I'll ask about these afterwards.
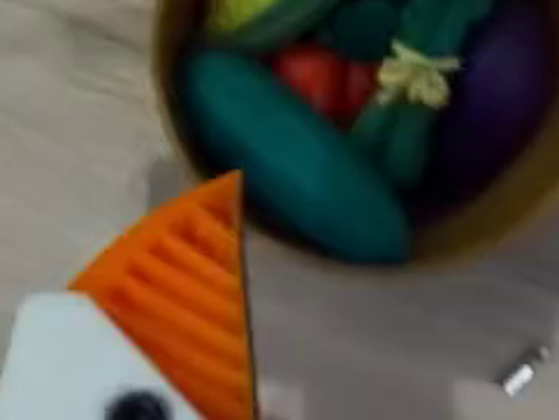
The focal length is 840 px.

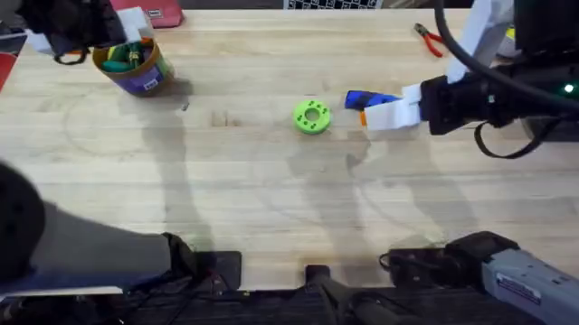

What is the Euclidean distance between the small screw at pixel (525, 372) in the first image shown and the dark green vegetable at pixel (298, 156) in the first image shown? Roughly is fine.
Looks like 15 centimetres.
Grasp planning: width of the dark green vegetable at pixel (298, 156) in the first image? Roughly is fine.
About 4 centimetres.
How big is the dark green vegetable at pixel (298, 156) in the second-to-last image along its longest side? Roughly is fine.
About 10 centimetres, I think.
